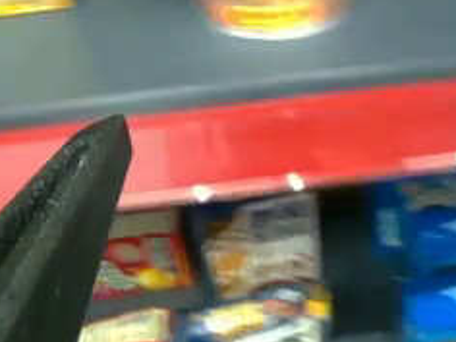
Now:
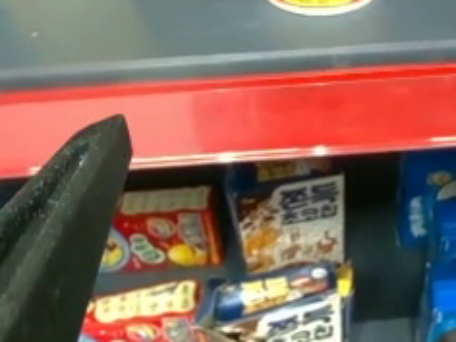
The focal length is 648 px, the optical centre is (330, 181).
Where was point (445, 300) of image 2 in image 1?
[421, 315]
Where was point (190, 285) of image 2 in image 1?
[160, 313]
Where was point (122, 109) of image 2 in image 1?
hidden
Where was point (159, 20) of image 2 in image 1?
[107, 51]
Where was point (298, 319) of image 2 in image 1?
out of view
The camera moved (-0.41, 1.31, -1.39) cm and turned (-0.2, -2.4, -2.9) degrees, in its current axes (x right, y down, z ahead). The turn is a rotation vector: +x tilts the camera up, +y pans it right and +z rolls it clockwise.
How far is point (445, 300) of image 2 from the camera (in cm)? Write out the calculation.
Same point in image 1: (421, 315)
Lens distortion: small
Without the rotation = (421, 315) rotated by (0.2, 2.4, 2.9) degrees = (442, 319)
Parallax in y = 319 − 300 = 19 px
Pixels from centre = 319 − 181 = 138 px
Depth = (focal length × move down − pixels from centre × move ahead) ÷ parallax = (648 × 1.31 − 138 × (-1.39)) ÷ 19 = (848.88 − (-191.82)) ÷ 19 = 1040.7 ÷ 19 = 54.8 cm
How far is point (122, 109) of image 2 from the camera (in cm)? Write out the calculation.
Same point in image 1: hidden, so can't triangulate
Estimated depth ≈ 29.5 cm
